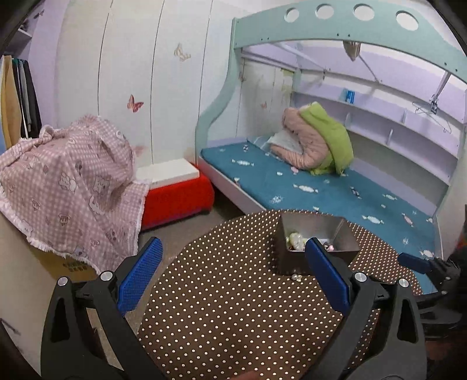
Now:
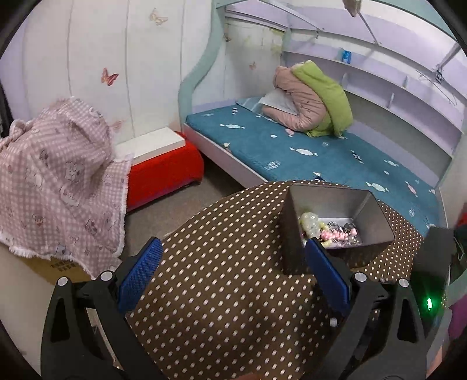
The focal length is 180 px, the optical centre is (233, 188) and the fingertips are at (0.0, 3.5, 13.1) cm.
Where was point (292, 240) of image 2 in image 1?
[282, 252]
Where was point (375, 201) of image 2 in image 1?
[347, 224]
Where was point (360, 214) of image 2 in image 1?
[337, 236]
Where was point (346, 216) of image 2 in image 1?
[327, 237]
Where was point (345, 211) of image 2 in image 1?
[326, 233]
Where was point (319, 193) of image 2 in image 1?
[305, 219]
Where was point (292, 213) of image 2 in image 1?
[282, 233]
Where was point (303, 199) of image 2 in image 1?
[291, 222]
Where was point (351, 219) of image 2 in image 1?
[331, 240]
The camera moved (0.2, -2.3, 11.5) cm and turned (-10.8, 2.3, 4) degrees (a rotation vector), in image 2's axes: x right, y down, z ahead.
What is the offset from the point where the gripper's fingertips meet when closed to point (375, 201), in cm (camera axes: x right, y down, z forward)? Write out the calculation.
Same point in image 1: (347, 224)
Lens distortion: too large to triangulate
Depth ≈ 20.3 cm
Right of the camera ≈ 20.8 cm
Down from the camera ≈ 1.9 cm
From the fingertips = (right, down, depth) - fingertips = (20.8, 1.9, 20.3) - (0.0, 3.5, 13.1) = (20.8, -1.6, 7.2) cm
Would closing now pinch that exact spot? no
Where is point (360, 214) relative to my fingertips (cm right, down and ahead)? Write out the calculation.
Same point in image 1: (337, 236)
Lens distortion: too large to triangulate
Depth ≈ 23.5 cm
Right of the camera ≈ 20.4 cm
Down from the camera ≈ 4.3 cm
From the fingertips = (right, down, depth) - fingertips = (20.4, 4.3, 23.5) - (0.0, 3.5, 13.1) = (20.4, 0.8, 10.4) cm
Would closing now pinch that exact spot? no
